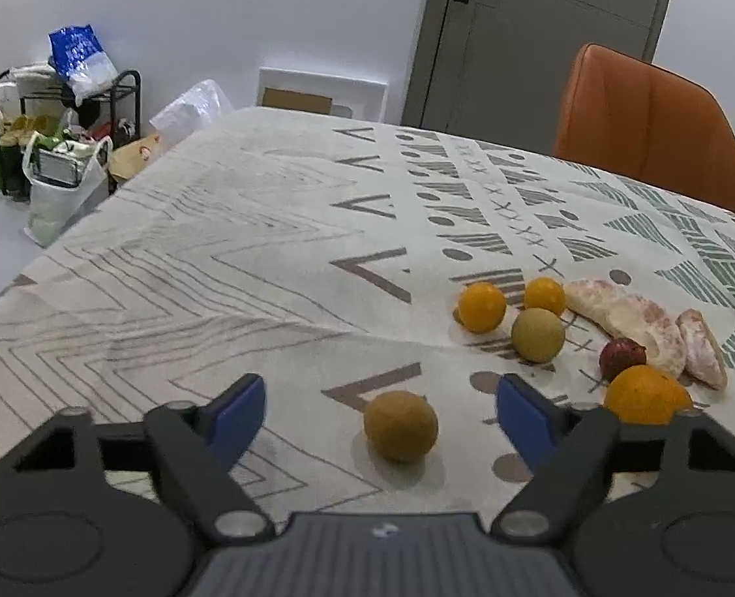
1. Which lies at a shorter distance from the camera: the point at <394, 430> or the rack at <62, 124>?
the point at <394, 430>
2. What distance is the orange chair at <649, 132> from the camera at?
0.75 m
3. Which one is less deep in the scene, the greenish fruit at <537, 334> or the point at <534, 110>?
the greenish fruit at <537, 334>
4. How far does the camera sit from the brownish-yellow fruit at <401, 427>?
0.16 m
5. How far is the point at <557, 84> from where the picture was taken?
1.55 m
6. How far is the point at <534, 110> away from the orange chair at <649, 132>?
0.94 m
